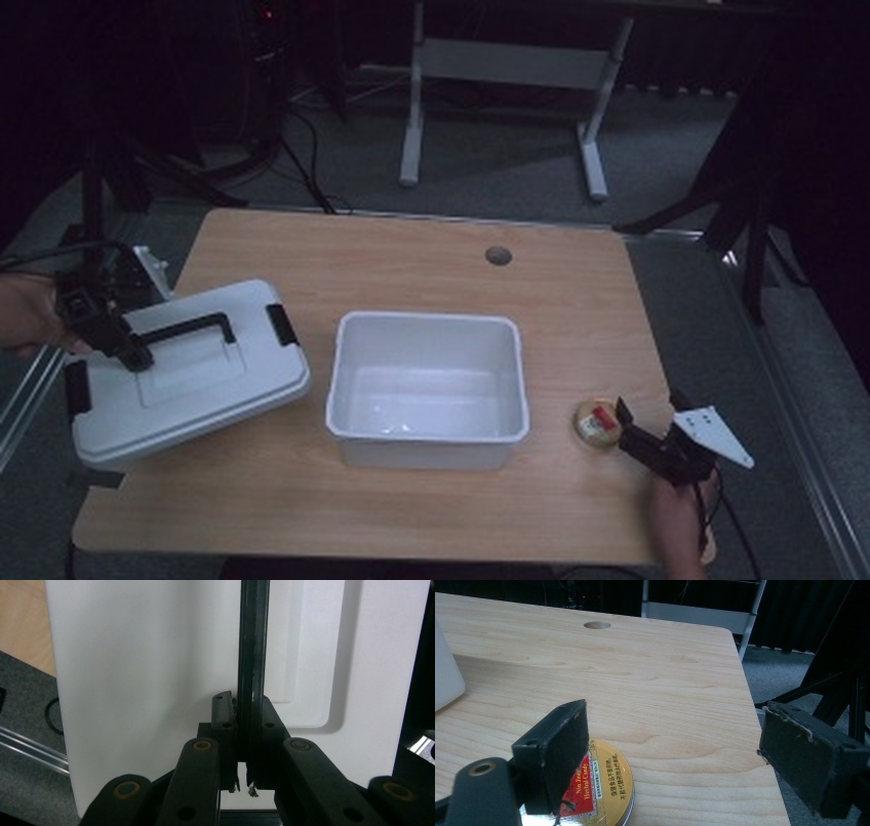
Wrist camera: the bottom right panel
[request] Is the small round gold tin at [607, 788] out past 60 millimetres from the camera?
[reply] yes
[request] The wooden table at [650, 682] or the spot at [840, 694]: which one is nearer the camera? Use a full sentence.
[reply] Of the wooden table at [650, 682] and the spot at [840, 694], the shallower in depth is the wooden table at [650, 682].
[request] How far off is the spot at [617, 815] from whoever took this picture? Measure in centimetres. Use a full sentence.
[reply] The spot at [617, 815] lies at roughly 10.5 centimetres from the camera.
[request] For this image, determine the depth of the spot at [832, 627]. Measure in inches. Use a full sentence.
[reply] The estimated depth of the spot at [832, 627] from the camera is 39.1 inches.
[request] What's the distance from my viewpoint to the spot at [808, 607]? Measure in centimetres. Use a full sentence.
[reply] From the viewpoint of this photo, the spot at [808, 607] is 191.5 centimetres away.
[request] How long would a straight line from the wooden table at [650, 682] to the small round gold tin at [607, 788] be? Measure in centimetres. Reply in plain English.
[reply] Straight-line distance, the wooden table at [650, 682] to the small round gold tin at [607, 788]: 15.7 centimetres.
